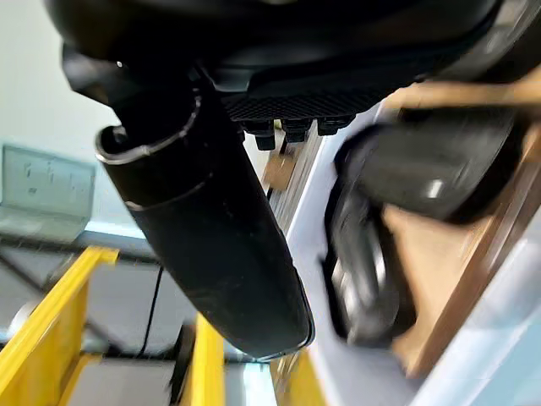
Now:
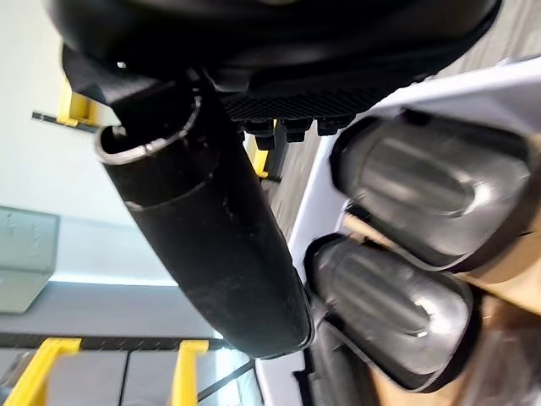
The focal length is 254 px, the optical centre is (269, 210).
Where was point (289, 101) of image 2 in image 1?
on the gripper
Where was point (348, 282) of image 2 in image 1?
[380, 148]
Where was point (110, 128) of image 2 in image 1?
on the gripper
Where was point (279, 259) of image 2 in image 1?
on the gripper
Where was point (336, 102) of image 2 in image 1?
on the gripper
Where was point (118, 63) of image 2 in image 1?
on the gripper
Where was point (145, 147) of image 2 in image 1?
on the gripper
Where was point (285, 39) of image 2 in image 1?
on the gripper
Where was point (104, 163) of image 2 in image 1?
on the gripper
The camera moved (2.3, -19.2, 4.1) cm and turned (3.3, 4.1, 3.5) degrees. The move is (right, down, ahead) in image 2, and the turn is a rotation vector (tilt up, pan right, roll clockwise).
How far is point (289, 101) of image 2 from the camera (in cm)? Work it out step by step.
Match in image 1: it moves with the camera, so can't triangulate
Depth ≈ 6.3 cm
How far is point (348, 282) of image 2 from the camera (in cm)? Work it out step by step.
Match in image 1: (380, 148)
Lens distortion: small
With the camera's turn undone = (380, 148) rotated by (-3.3, -4.1, -3.5) degrees = (354, 159)
Shift in y = 159 - 282 = -123 px
Pixels from centre = 159 - 210 = -51 px
Depth = (focal length * move down - pixels from centre * move ahead) / shift = (254 * (-19.2) - (-51) * 4.1) / (-123) = (-4876.8 - (-209.1)) / (-123) = -4667.7 / (-123) = 37.9 cm
